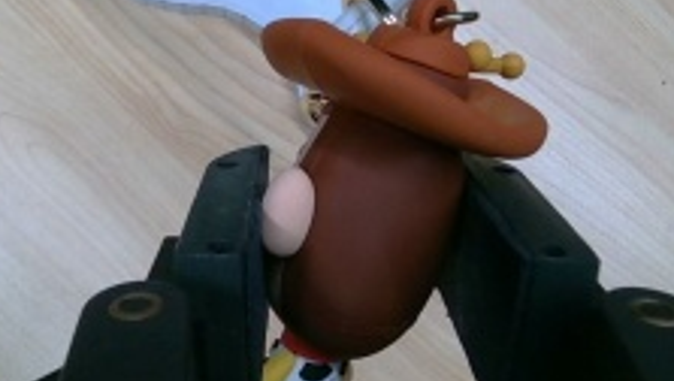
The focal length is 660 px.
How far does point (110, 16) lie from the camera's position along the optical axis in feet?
1.071

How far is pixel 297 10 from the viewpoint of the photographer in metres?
0.324

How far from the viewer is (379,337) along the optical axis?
0.290 feet

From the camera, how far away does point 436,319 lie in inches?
13.43

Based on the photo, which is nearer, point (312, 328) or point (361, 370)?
point (312, 328)

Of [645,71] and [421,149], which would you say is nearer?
[421,149]

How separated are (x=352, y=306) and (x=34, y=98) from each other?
28.7cm

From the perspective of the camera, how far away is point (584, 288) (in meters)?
0.075

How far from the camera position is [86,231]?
12.66 inches

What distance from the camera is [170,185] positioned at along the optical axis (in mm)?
327

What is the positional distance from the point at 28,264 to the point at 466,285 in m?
0.283

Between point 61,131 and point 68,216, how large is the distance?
1.67 inches

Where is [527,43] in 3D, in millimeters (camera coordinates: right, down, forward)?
(100, -78, 352)

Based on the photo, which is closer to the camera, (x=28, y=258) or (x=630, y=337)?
(x=630, y=337)

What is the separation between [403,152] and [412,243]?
0.012 metres

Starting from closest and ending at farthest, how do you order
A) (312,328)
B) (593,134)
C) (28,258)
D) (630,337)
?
(630,337) < (312,328) < (28,258) < (593,134)

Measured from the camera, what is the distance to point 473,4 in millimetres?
349

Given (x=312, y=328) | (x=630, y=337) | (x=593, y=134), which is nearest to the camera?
(x=630, y=337)

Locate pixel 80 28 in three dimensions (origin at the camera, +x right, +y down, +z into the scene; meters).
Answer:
(-0.130, -0.082, 0.325)

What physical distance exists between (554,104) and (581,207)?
0.056m

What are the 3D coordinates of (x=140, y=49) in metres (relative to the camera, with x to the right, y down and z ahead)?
(-0.100, -0.071, 0.328)

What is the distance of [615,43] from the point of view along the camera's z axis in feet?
1.174
